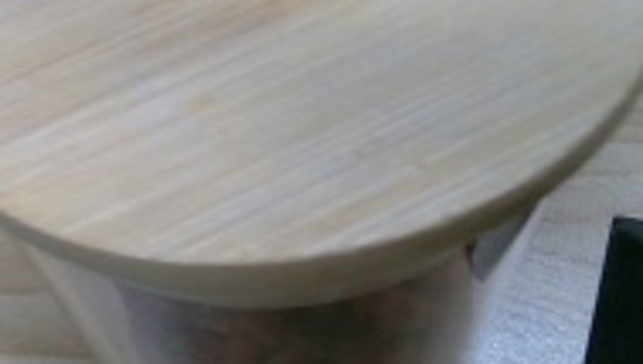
Which one is less deep in the scene, the surface at x=464, y=79 or the surface at x=1, y=284?
the surface at x=464, y=79
the camera and the surface at x=443, y=188 less than 2 centimetres apart? Return a boolean.
false
How far away does the surface at x=294, y=358 sit from the point where this was shot? A rough figure will do. Spell it out.
seven centimetres
Let me know whether the surface at x=32, y=362 is farther from the camera than 20 centimetres. Return a boolean.
false
how far away is the surface at x=396, y=260 from the surface at x=32, y=362
A rough figure will do. Spell it out.
ten centimetres
please estimate depth for the surface at x=396, y=260
A rough figure will do. Spell it out.
five centimetres
How far does the camera sit from the surface at x=239, y=348? A rough figure will do. Spell it out.
six centimetres
